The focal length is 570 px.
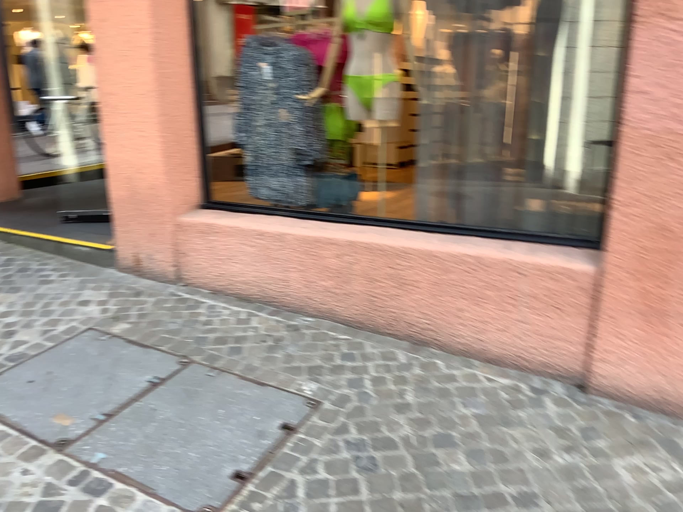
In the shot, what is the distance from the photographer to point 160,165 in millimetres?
3322

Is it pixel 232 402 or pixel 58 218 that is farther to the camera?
pixel 58 218

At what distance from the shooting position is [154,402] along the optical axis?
2.36 meters

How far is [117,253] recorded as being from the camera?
3.81m

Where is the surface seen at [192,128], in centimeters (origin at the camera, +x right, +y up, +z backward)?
(-87, 78, -343)

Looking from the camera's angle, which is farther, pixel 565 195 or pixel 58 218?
pixel 58 218

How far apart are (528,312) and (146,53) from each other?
8.09ft

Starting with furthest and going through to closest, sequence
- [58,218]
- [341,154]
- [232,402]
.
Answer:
[58,218] > [341,154] > [232,402]

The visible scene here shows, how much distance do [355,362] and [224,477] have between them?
89cm

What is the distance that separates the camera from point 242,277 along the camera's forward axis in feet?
10.8

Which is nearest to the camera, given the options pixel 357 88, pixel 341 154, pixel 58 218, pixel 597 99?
pixel 597 99

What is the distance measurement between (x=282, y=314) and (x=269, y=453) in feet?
3.78

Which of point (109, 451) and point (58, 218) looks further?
point (58, 218)

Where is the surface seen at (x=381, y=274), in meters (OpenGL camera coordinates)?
(0.23, -0.09, -2.86)

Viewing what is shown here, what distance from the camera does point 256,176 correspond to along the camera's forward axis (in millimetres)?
3715

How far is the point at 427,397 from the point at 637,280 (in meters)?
0.96

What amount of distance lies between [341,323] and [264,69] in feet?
5.55

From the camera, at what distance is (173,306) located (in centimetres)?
323

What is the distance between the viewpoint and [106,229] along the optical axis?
426 centimetres

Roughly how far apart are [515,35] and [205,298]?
7.17 ft

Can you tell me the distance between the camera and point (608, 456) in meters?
2.06

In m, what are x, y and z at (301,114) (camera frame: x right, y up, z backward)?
(-0.22, 0.90, -3.59)

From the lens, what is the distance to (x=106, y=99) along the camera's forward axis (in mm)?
3404
